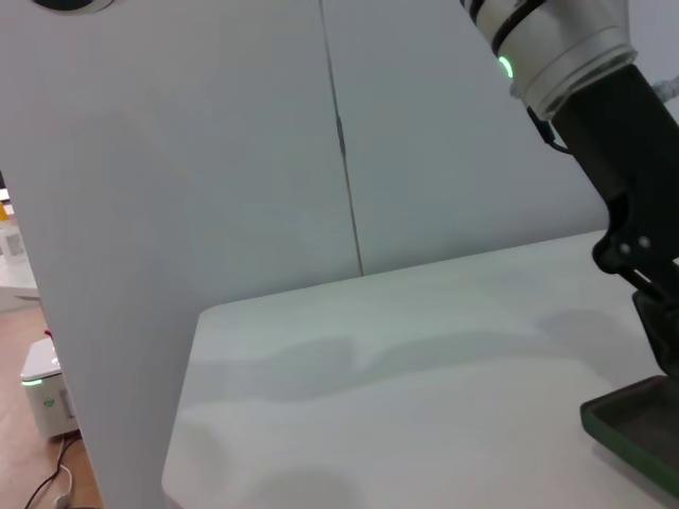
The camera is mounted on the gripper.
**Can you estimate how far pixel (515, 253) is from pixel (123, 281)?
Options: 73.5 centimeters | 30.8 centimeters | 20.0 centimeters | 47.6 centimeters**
47.6 centimeters

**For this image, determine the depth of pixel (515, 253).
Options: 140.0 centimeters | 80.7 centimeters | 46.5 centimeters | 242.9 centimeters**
80.7 centimeters

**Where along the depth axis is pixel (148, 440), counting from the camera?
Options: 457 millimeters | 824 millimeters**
824 millimeters

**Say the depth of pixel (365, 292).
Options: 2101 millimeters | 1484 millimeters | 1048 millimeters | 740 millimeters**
740 millimeters

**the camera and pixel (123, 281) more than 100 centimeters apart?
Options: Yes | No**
No

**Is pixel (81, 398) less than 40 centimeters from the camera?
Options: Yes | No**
No

